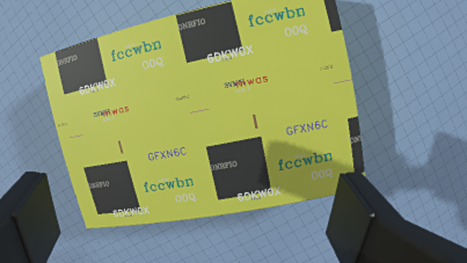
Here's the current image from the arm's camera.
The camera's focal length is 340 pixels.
How far back from the lens is the box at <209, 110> in inches? Round it. Answer in JSON.

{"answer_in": 7}

Looking down the gripper's axis, how far ahead of the tips is point <230, 74> in inches? Round it. Answer in JSON.

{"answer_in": 3}

How much more forward travel do the fingers need to be level with point <289, 184> in inches? Round it. Answer in JSON.

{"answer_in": 3}

How far laterally do the gripper fingers have to travel to be aligned with point <289, 184> in inches? Round it. Answer in JSON. Use signs: + is right.

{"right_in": 2}

